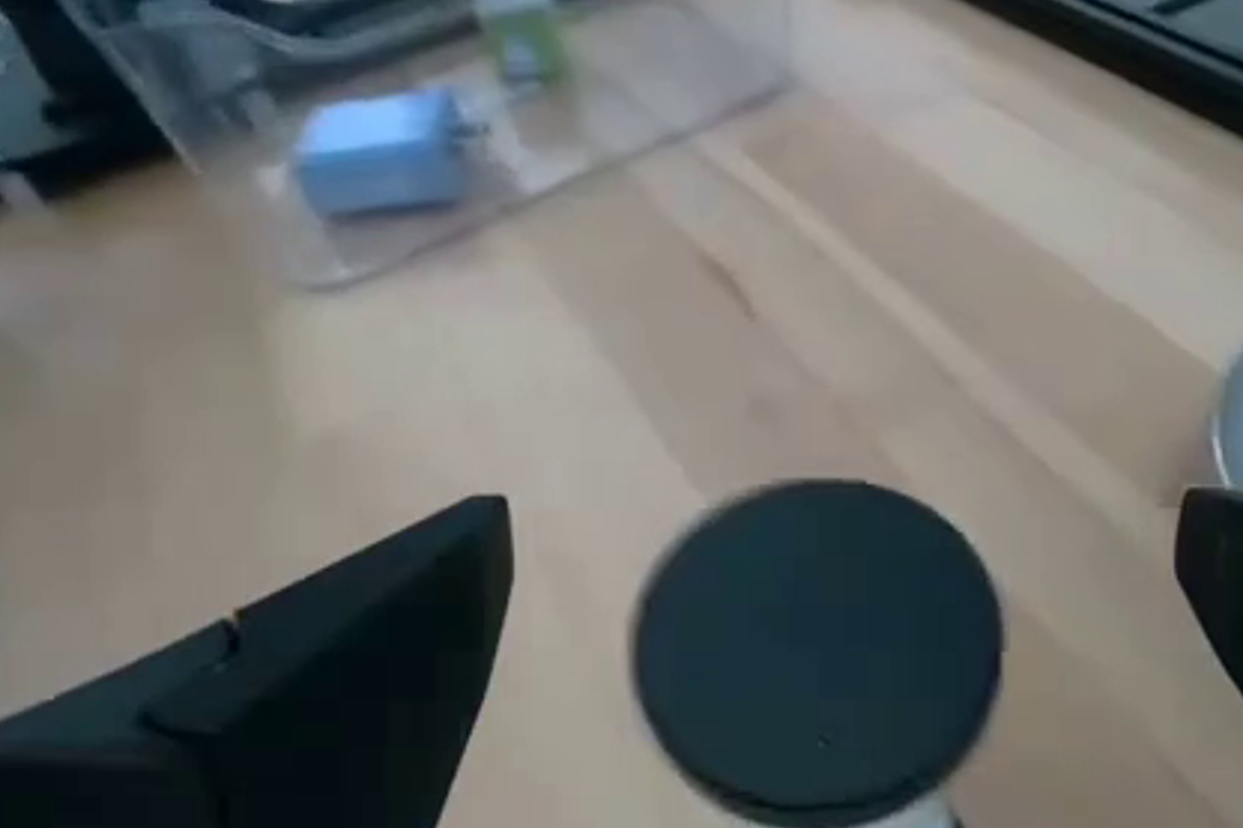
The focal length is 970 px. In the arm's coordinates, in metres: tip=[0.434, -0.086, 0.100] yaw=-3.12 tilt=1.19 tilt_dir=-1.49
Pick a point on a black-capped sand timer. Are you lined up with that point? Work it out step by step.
Black-capped sand timer: pixel (820, 644)
Spot straight below the gripper: (870, 618)
Offset right in the picture ~ -0.006 m
Offset up in the picture ~ -0.003 m
Picture right, in the arm's axes = (cos(yaw), sin(yaw)) = (cos(-3.12), sin(-3.12)) = (-1.000, -0.022)
Picture up, in the arm's axes = (-sin(yaw), cos(yaw)) = (0.022, -1.000)
Move = offset right * picture right + offset up * picture up = -0.006 * (-1.000, -0.022) + (-0.003) * (0.022, -1.000) = (0.006, 0.003) m
Goal = tip + move = (0.434, -0.086) + (0.006, 0.003) = (0.440, -0.083) m
Distance to move = sqrt(0.006**2 + 0.003**2) = 0.007 m
Lined up (within 0.02 m)? 0.007 < 0.02, so yes
